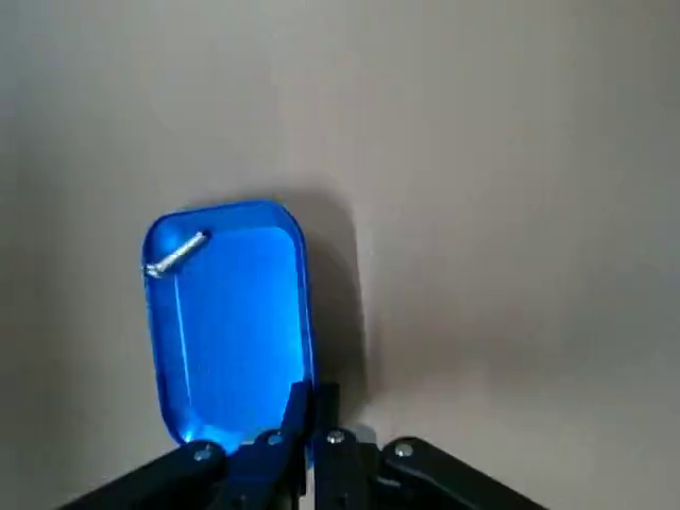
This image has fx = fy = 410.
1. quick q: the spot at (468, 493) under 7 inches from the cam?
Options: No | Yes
Yes
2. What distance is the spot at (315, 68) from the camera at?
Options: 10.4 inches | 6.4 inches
6.4 inches
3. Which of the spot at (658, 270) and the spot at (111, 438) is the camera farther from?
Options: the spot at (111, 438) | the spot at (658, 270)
the spot at (111, 438)
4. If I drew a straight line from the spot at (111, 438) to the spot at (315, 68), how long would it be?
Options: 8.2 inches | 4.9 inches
8.2 inches
